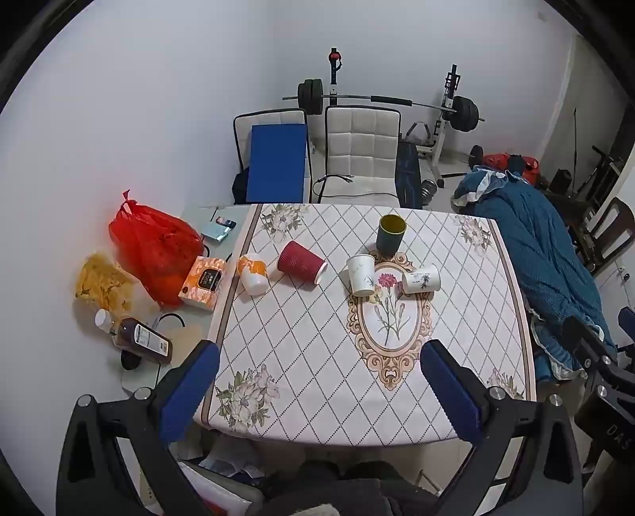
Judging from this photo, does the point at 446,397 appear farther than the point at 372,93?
No

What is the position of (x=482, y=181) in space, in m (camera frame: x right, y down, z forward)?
(1.167, -0.622, 1.369)

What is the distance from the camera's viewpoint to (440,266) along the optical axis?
620 mm

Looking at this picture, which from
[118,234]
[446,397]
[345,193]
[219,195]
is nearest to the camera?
[446,397]

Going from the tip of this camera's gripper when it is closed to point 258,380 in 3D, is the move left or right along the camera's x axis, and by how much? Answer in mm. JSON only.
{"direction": "left", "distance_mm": 131}

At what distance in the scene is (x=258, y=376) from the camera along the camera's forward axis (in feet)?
1.62

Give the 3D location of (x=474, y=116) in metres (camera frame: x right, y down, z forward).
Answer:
(1.223, -1.190, 1.335)

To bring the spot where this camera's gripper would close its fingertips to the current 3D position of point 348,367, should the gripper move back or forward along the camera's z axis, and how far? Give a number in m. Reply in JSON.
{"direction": "forward", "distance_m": 0.368}

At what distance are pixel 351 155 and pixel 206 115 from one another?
76.6 centimetres

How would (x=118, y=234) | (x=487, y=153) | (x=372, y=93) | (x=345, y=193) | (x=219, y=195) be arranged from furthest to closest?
(x=487, y=153), (x=372, y=93), (x=345, y=193), (x=219, y=195), (x=118, y=234)

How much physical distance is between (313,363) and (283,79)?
211.2 cm

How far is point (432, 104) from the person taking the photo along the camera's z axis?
1.62 metres

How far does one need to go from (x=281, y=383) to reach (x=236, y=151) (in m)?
1.18

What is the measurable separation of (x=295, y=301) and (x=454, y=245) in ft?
1.63

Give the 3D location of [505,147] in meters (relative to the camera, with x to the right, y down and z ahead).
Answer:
(1.978, -1.281, 1.755)

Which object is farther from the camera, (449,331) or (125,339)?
(449,331)

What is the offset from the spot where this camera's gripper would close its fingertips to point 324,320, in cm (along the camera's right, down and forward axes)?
(1.4, 8.7, 42.9)

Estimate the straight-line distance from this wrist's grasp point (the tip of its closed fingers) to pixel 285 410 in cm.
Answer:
42.3

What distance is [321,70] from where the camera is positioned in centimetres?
149.9

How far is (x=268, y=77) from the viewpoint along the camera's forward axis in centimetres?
134.2

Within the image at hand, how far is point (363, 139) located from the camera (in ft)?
3.72

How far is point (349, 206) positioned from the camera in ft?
2.47

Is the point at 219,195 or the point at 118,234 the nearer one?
the point at 118,234

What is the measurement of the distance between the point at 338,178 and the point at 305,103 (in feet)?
2.59

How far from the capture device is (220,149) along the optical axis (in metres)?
1.01

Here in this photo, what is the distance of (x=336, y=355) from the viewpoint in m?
0.52

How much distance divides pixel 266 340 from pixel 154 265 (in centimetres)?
35.2
